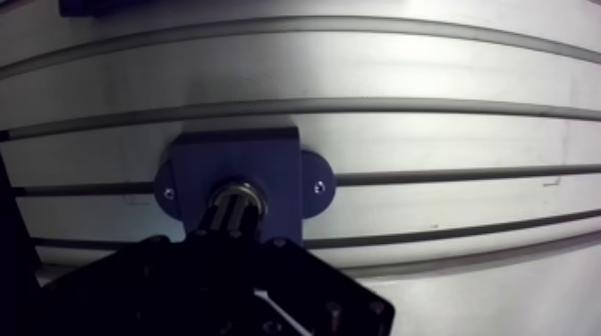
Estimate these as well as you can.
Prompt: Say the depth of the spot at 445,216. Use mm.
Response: Depth: 240mm.

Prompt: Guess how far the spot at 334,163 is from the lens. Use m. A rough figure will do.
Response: About 0.22m from the camera.

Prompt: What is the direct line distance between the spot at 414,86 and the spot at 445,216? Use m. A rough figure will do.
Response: Approximately 0.10m.

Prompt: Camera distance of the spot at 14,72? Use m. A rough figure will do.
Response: Roughly 0.19m from the viewpoint.

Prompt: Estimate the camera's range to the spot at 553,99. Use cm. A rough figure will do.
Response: About 20cm.

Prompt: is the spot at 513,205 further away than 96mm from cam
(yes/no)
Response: yes

